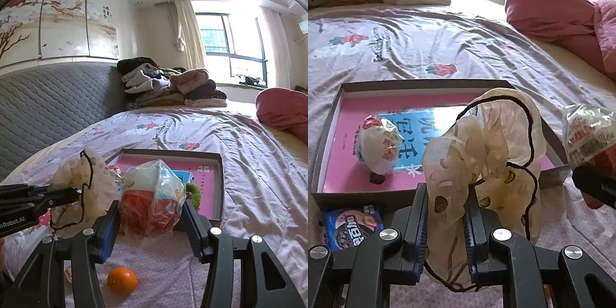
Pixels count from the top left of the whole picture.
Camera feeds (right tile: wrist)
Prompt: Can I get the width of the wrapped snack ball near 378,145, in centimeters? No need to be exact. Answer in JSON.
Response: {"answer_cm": 5}

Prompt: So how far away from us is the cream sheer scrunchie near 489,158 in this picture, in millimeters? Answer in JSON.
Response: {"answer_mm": 114}

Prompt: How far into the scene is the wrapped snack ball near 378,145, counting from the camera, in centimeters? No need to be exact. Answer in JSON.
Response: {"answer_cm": 23}

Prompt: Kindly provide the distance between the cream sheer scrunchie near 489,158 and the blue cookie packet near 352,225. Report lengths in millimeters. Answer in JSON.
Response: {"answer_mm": 143}

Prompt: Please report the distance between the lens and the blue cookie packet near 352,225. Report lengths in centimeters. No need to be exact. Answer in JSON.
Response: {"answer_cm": 18}

